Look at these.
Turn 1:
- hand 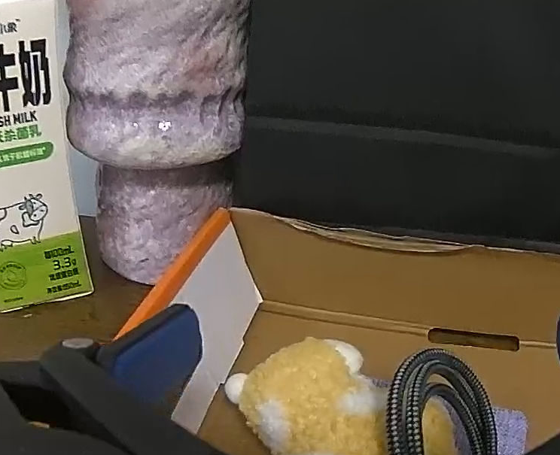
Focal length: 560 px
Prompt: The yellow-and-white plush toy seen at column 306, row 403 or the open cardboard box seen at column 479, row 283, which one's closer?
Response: the yellow-and-white plush toy

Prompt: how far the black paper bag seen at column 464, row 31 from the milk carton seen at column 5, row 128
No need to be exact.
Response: 0.27 metres

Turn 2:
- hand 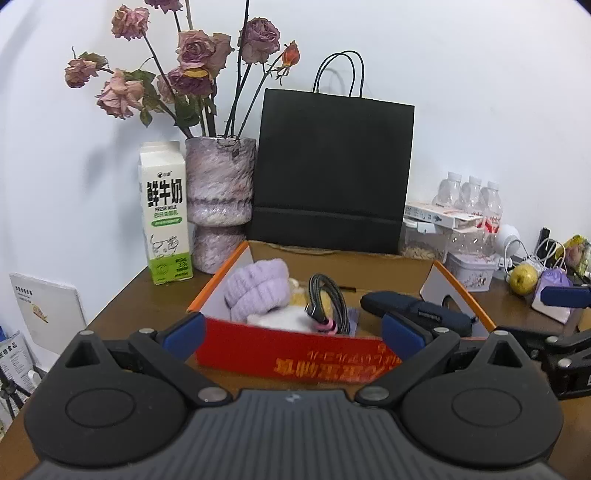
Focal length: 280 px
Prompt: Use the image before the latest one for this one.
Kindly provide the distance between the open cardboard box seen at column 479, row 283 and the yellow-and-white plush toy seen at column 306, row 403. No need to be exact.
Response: 0.15 metres

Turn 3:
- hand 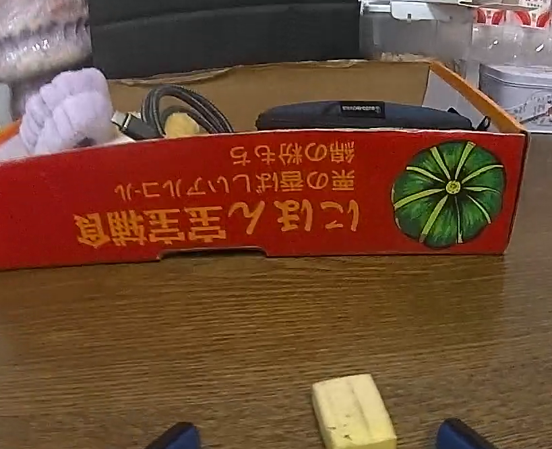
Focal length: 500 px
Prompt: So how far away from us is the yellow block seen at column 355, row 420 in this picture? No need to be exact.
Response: 0.15 metres

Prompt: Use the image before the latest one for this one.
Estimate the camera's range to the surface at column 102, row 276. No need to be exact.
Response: 0.61 metres

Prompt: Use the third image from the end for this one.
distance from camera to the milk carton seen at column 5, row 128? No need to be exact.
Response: 0.30 metres

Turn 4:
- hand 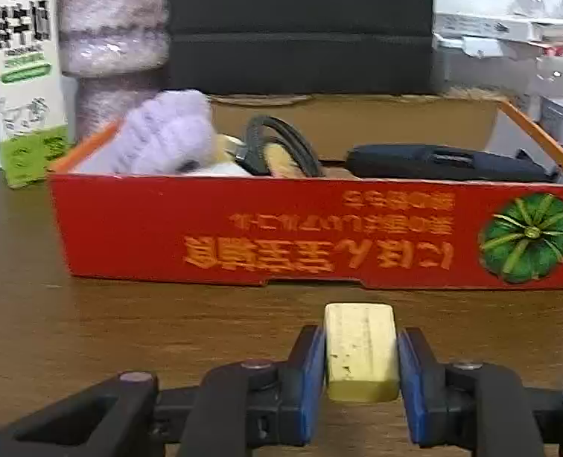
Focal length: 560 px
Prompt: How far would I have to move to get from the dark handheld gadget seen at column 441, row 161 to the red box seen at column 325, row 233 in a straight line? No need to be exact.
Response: 0.09 metres

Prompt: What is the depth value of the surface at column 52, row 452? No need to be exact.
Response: 0.07 metres

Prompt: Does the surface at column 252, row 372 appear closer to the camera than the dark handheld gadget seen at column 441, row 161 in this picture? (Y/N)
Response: Y

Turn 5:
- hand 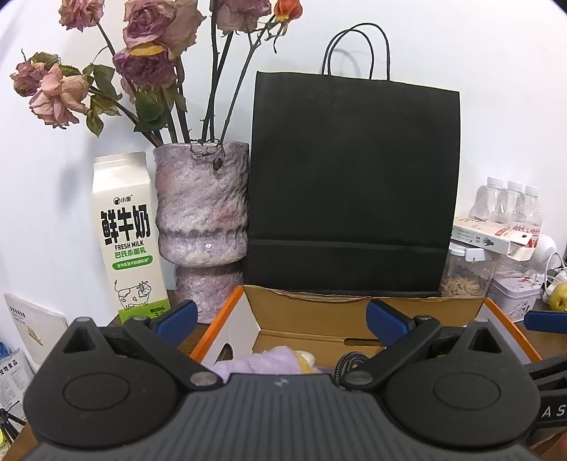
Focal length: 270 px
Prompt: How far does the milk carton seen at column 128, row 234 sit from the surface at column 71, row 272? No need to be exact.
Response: 0.39 metres

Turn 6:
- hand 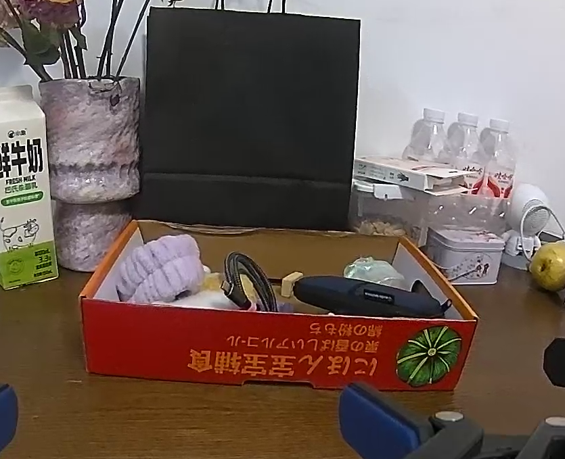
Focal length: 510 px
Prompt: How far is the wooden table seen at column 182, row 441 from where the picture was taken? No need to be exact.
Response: 0.33 metres

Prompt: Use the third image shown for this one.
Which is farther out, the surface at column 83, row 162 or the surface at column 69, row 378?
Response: the surface at column 83, row 162

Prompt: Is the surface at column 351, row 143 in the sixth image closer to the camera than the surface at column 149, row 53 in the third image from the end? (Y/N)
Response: N

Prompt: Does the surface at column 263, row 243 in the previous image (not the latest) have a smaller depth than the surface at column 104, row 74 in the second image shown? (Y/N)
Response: Y

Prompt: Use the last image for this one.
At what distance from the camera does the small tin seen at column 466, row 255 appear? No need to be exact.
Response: 0.66 metres

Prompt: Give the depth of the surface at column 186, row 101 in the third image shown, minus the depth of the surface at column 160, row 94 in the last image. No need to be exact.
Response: -0.21 metres

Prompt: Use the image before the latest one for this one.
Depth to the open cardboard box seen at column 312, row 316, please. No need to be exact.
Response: 0.31 metres

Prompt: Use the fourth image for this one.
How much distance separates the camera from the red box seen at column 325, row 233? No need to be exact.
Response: 0.31 metres

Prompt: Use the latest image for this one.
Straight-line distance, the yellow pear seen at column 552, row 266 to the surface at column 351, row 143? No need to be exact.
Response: 0.34 metres

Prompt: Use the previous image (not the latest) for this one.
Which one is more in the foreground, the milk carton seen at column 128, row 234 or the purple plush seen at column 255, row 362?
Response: the purple plush

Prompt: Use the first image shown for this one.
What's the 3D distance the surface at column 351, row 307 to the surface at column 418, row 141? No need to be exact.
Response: 0.11 metres

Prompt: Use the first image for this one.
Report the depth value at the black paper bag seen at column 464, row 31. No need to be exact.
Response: 0.28 metres

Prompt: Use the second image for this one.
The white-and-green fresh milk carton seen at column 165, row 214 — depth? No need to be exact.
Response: 0.40 metres

